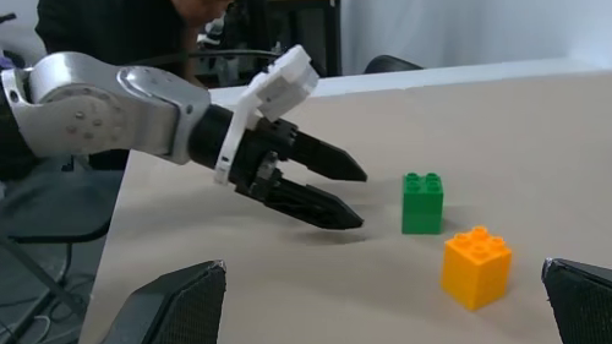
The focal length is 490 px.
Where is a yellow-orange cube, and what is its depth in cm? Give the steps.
Position in the image: (476, 260)
Edge pixels: (470, 309), (482, 226)
Size in pixels = sqrt((482 - 470)^2 + (309 - 226)^2) = 84 px
Physical size: about 5.2 cm
Depth = focal length * physical size / size in pixels = 490 * 5.2 / 84 = 30.3 cm
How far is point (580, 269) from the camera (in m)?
0.089
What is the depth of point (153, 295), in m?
0.075
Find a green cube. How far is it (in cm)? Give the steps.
Position in the image: (422, 198)
Edge pixels: (423, 176), (423, 234)
Size in pixels = 234 - 176 = 58 px
Physical size: about 4.5 cm
Depth = focal length * physical size / size in pixels = 490 * 4.5 / 58 = 38.0 cm
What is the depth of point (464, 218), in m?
0.392
